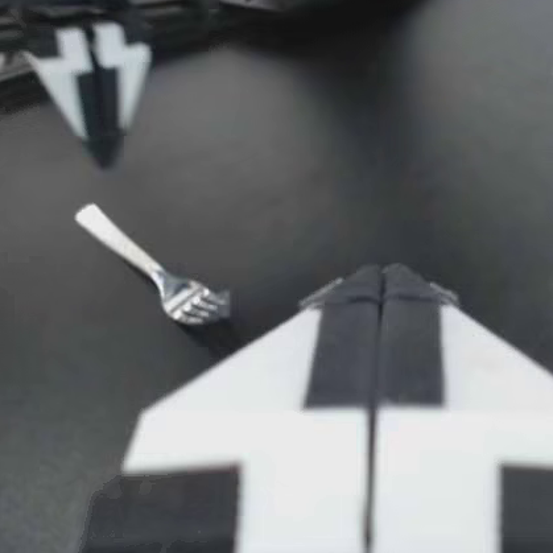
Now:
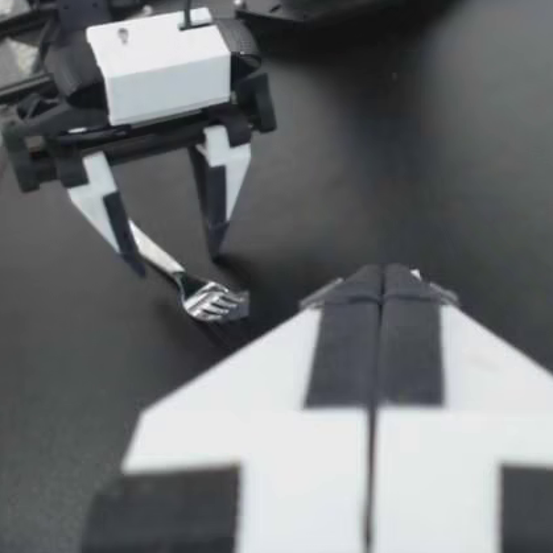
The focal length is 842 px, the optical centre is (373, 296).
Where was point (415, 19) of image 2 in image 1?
[393, 6]
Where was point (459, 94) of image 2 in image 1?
[439, 85]
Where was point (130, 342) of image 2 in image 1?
[110, 345]
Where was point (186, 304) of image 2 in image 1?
[167, 305]
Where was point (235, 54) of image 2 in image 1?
moved
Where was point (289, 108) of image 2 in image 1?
[267, 100]
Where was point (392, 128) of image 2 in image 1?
[372, 121]
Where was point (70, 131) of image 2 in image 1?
moved
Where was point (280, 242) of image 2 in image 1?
[260, 239]
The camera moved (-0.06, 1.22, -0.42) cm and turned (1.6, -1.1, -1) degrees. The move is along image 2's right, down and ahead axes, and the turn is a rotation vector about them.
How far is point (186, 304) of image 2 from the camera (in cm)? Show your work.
In image 1: (167, 305)
Lens distortion: small
Without the rotation = (167, 305) rotated by (-1.6, 1.1, 1) degrees = (184, 325)
Disparity in y = 325 - 304 = 21 px
Pixels from centre = 325 - 296 = 29 px
Depth = (focal length · move down - pixels from centre · move ahead) / disparity = (842 · 1.22 - 29 · (-0.42)) / 21 = (1027.24 - (-12.18)) / 21 = 1039.42 / 21 = 49.5 cm
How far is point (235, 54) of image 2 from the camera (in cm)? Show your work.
In image 1: it moved, so can't triangulate
Estimated depth ≈ 41.0 cm
